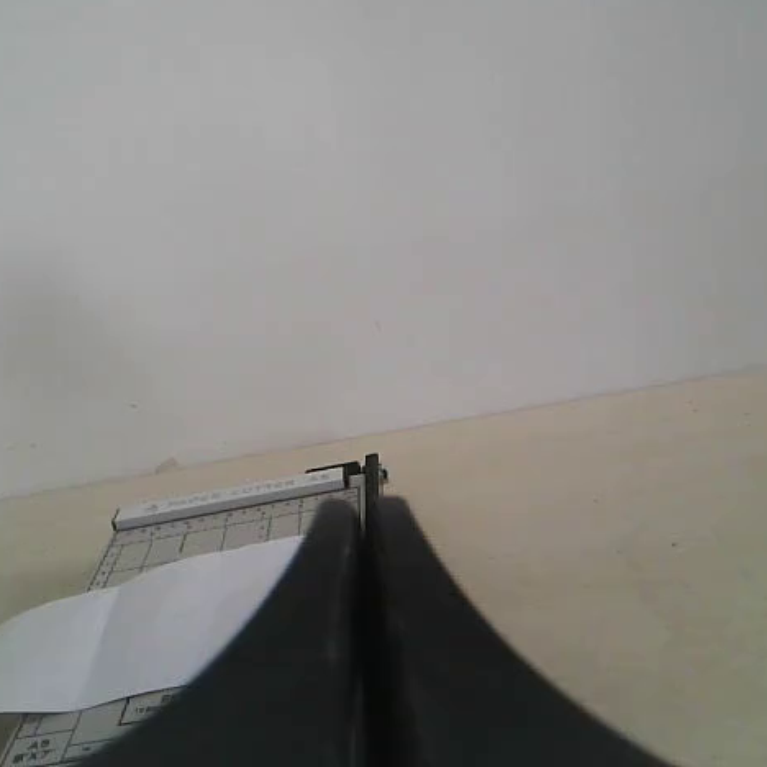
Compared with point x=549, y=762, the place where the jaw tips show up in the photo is higher.
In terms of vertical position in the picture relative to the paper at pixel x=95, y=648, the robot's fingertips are further up.
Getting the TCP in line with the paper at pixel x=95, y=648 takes 14 cm to the left and 24 cm down.
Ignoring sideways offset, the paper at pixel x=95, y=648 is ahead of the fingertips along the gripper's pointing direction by 27 cm.
